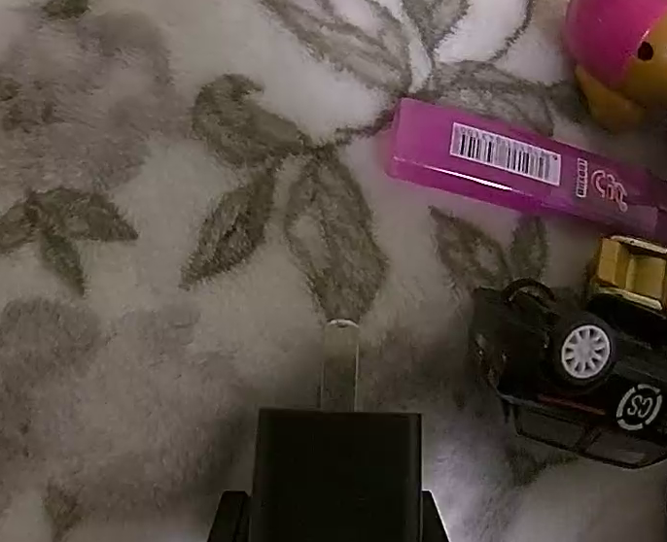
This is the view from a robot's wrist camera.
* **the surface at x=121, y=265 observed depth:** 0.12 m
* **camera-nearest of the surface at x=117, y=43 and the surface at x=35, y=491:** The surface at x=35, y=491
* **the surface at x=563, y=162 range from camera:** 0.13 m
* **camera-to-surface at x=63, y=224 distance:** 0.12 m
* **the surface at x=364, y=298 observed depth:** 0.13 m
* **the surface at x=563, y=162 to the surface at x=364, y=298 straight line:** 0.06 m
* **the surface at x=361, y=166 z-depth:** 0.13 m
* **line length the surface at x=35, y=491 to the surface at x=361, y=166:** 0.10 m
